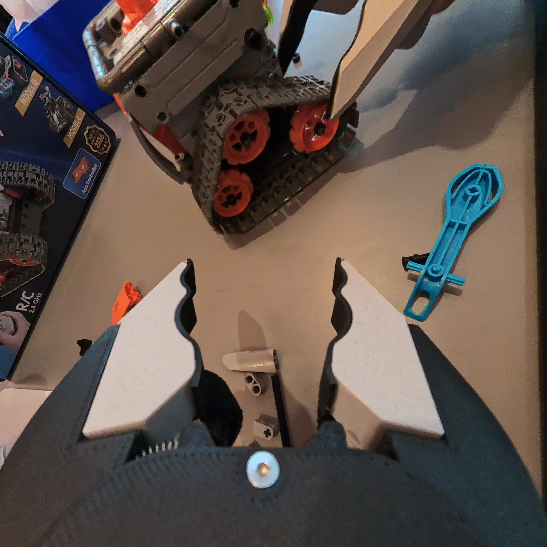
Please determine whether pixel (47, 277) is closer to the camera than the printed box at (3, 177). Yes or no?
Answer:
No.
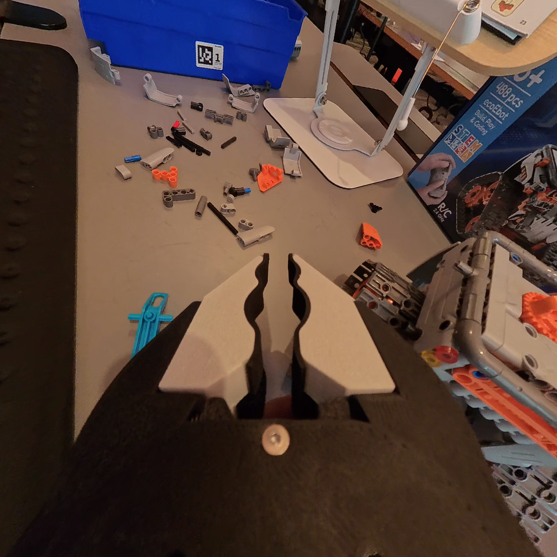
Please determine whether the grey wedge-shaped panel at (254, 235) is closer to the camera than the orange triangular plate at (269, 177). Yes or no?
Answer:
Yes.
